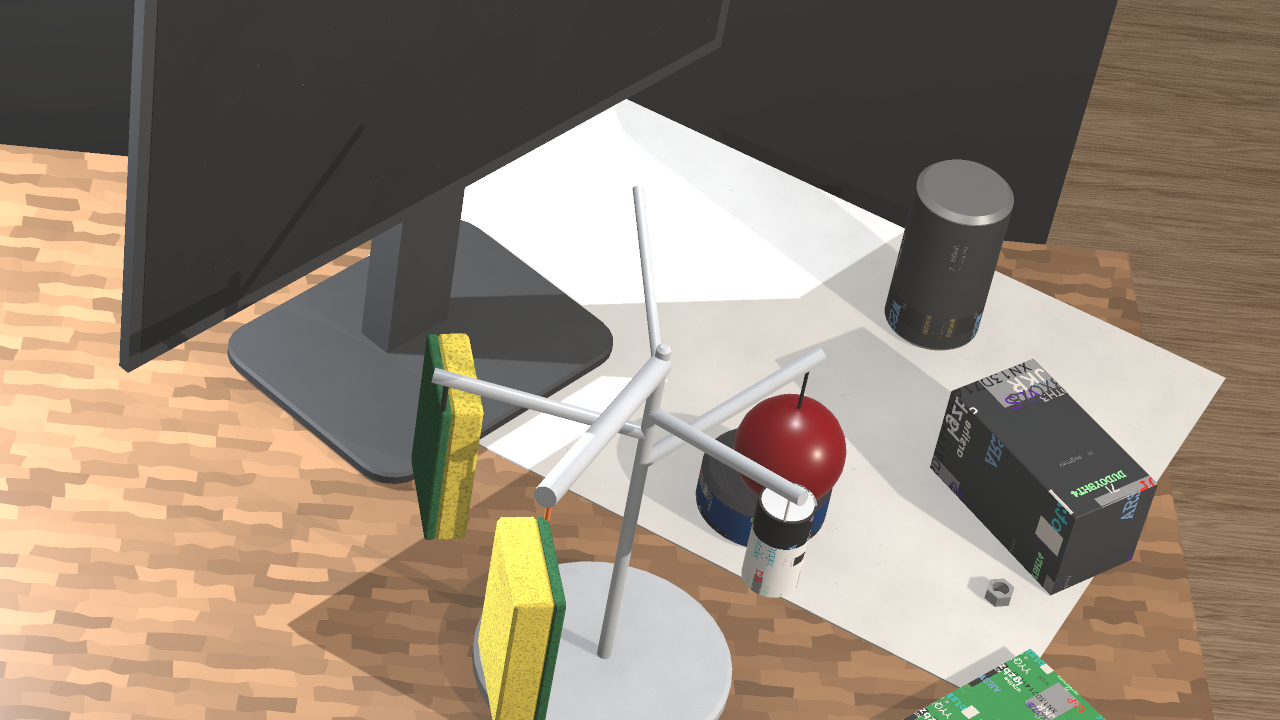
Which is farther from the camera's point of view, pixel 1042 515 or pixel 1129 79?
pixel 1129 79

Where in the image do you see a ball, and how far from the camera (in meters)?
(793, 442), 1.915 meters

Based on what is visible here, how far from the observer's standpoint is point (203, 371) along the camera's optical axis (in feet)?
7.048

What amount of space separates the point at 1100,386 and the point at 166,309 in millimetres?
677

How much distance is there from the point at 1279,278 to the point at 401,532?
5.339ft

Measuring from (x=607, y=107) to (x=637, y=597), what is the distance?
0.345m

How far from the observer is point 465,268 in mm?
2240

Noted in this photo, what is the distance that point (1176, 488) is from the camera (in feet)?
10.518

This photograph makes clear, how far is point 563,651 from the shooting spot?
199.6cm

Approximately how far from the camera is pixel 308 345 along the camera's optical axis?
216.3 cm

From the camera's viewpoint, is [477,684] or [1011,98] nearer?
[477,684]

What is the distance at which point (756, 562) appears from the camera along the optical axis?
6.054 feet

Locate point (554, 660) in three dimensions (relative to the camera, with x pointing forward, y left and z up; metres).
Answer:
(1.724, 0.045, -0.157)

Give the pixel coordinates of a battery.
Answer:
[777, 544]

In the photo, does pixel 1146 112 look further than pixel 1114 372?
Yes

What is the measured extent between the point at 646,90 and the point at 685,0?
0.389 metres

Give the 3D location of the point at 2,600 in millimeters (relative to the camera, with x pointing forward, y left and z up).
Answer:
(1982, 383, -144)

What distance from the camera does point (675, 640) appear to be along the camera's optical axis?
2.015 meters

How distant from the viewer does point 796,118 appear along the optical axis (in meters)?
2.585
